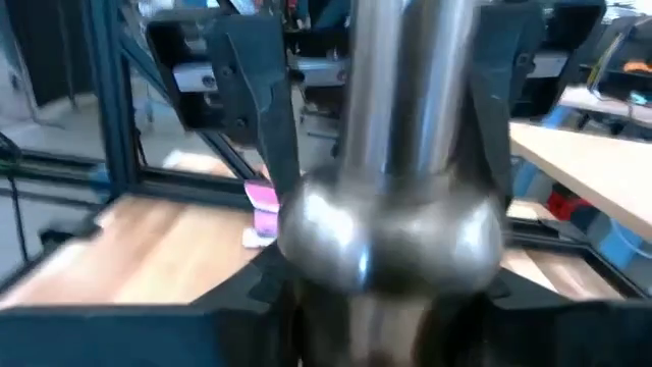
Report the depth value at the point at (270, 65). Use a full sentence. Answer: From the lens, the point at (270, 65) is about 4.8 in away.
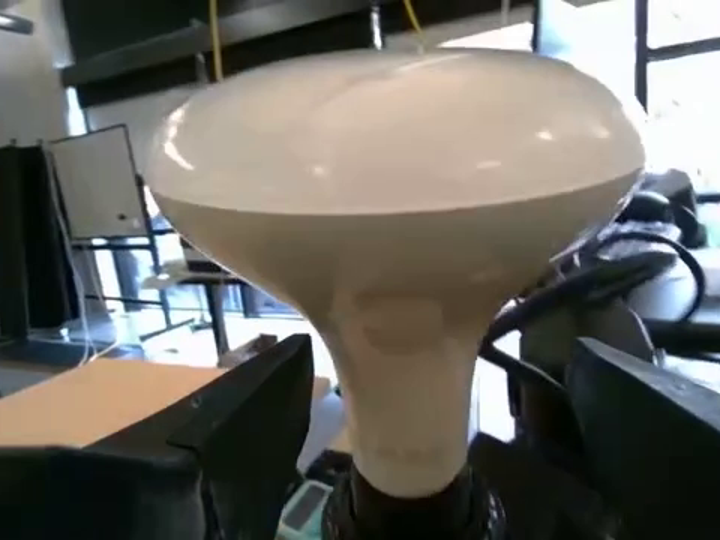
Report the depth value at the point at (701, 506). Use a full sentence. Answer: From the lens, the point at (701, 506) is about 2.4 in away.
